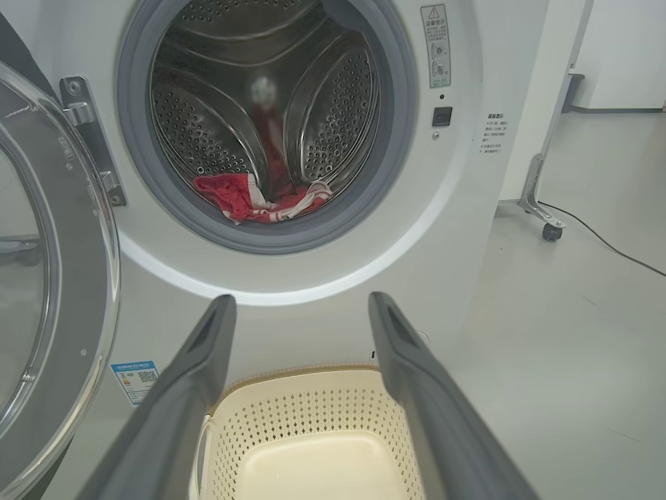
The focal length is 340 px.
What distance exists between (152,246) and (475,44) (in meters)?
0.419

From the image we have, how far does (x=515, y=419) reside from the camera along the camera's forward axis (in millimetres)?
571

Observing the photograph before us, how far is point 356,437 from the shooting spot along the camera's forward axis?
50.3 centimetres

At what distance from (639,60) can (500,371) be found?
3.257 meters

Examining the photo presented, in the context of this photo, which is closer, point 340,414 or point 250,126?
point 340,414

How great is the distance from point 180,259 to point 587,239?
118.5cm

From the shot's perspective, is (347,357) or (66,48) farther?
(347,357)

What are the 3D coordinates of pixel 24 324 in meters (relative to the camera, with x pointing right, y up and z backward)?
(-0.233, -0.057, -0.228)

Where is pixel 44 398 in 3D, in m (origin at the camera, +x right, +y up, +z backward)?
(-0.212, -0.110, -0.223)

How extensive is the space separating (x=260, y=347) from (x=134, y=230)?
24.1cm

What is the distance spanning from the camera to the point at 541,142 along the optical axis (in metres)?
1.084

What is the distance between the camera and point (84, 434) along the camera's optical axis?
49.7 centimetres

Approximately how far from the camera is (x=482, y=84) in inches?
14.31

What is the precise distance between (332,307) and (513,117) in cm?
31.8

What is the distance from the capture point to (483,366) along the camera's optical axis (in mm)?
661

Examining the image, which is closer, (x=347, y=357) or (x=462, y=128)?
(x=462, y=128)

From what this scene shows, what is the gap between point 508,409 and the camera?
586 millimetres

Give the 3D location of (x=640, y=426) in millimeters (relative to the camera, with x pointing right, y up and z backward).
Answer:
(487, -280, -570)

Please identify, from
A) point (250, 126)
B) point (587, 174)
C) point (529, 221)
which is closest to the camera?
point (250, 126)

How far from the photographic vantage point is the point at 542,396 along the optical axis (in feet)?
2.009

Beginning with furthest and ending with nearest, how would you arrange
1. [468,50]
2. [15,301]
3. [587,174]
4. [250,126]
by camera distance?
[587,174], [250,126], [468,50], [15,301]

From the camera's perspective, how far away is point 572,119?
2.658 meters

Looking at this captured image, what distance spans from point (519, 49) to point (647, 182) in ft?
5.363
